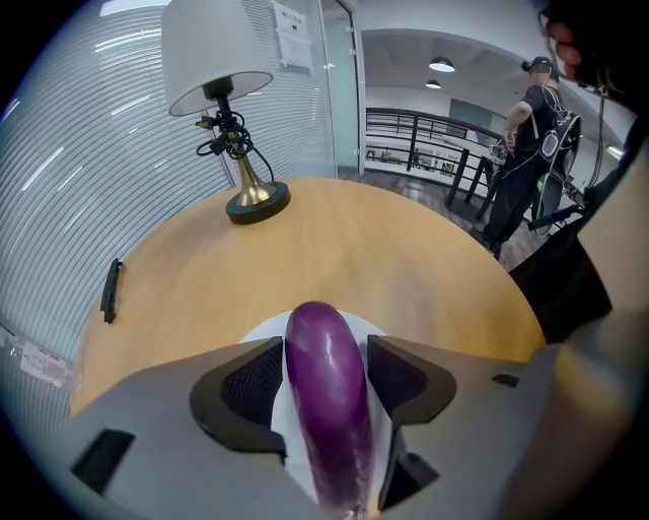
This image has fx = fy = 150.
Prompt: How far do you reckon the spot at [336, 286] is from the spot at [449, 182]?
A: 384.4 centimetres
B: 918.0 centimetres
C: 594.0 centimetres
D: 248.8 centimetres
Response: D: 248.8 centimetres

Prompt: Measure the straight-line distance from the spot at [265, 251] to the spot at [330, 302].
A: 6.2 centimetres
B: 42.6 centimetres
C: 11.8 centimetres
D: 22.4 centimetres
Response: C: 11.8 centimetres

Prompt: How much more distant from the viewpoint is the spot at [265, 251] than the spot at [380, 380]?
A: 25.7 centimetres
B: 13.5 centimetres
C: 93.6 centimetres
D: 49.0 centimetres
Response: B: 13.5 centimetres

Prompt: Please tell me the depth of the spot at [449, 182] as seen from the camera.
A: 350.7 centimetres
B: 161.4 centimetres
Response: B: 161.4 centimetres

